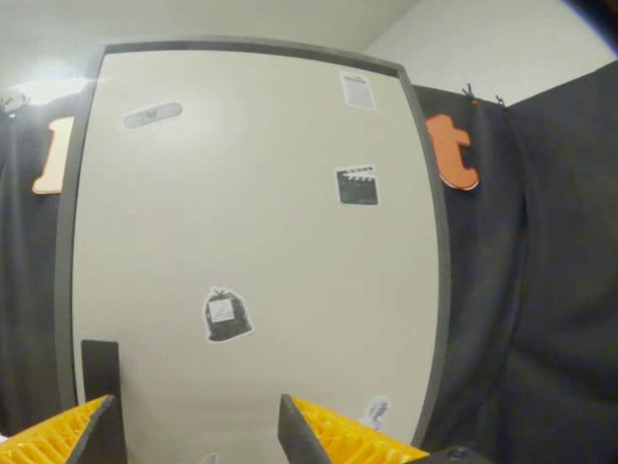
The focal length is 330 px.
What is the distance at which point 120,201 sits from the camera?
229 millimetres

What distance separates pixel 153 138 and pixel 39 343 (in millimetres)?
811

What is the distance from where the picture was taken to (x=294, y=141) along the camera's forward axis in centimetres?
29.2

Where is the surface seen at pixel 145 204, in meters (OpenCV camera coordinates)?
(-0.125, -0.027, 0.235)

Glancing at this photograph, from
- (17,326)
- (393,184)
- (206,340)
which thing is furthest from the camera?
(17,326)

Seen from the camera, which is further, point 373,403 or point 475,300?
point 475,300

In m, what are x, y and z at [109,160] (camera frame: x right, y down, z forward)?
(-0.159, -0.073, 0.233)

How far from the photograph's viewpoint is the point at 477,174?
880mm

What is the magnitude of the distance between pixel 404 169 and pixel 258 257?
18.4cm

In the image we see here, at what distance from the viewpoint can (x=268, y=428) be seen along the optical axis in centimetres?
22.9

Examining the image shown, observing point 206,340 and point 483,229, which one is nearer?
point 206,340

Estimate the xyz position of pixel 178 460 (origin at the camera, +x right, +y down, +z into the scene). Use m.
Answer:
(-0.092, 0.216, 0.196)

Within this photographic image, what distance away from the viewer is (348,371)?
0.262m

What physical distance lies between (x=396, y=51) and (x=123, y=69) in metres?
1.951

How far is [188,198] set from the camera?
0.812 ft

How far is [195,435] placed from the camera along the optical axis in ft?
0.680

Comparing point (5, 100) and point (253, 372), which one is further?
point (5, 100)

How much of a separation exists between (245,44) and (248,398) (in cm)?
39.7

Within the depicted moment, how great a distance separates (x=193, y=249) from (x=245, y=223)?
1.84 inches

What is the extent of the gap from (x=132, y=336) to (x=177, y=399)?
0.068 metres

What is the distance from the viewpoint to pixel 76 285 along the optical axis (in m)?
0.202

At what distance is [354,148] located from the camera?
311 millimetres

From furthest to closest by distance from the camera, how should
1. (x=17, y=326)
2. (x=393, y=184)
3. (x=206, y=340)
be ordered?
(x=17, y=326) → (x=393, y=184) → (x=206, y=340)
